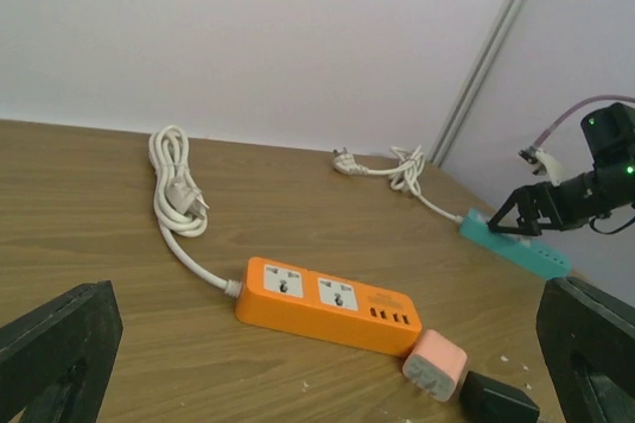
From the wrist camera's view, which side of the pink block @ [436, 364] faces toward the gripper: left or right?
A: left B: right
A
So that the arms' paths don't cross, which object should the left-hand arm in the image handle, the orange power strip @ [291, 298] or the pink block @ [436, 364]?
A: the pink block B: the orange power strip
B
